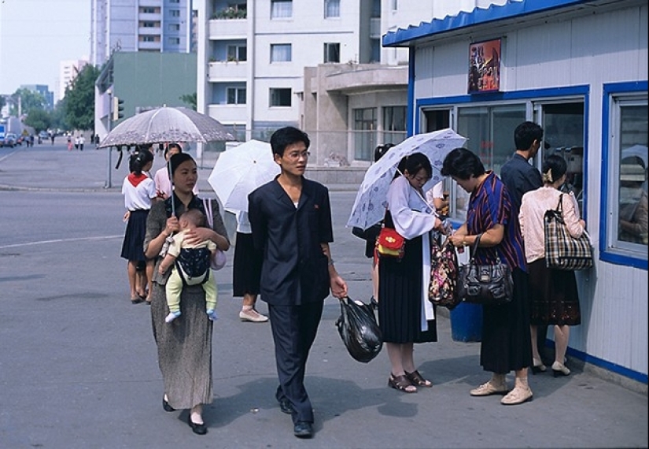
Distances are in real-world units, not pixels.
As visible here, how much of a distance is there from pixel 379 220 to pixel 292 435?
210cm

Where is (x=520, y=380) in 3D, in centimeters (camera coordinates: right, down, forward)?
(137, 109, 735)

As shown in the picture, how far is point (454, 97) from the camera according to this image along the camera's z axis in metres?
10.5

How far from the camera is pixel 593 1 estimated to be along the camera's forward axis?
7848 millimetres

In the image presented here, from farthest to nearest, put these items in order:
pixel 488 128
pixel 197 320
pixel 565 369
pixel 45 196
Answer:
pixel 45 196
pixel 488 128
pixel 565 369
pixel 197 320

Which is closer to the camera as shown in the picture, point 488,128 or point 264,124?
point 488,128

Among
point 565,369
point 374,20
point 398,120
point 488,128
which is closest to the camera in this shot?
point 565,369

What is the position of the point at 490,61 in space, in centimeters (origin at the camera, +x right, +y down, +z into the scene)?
(154, -151, 973)

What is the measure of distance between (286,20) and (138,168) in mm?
57352

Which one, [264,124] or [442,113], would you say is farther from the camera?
[264,124]

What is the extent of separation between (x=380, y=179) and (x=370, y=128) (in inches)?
1751

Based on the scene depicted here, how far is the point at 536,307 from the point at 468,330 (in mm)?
1499

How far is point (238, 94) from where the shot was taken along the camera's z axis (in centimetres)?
7162

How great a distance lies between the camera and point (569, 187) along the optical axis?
345 inches

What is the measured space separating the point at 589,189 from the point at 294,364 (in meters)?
2.93

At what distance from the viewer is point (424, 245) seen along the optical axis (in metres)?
7.62

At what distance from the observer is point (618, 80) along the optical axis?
7820 millimetres

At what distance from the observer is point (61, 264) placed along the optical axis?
15602 millimetres

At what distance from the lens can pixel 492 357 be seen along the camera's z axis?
736 centimetres

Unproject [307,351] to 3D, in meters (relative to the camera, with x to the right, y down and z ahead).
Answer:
(-0.11, 0.84, 6.93)

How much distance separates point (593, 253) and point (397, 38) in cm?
403

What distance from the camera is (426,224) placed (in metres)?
7.41

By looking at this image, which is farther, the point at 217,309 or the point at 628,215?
the point at 217,309
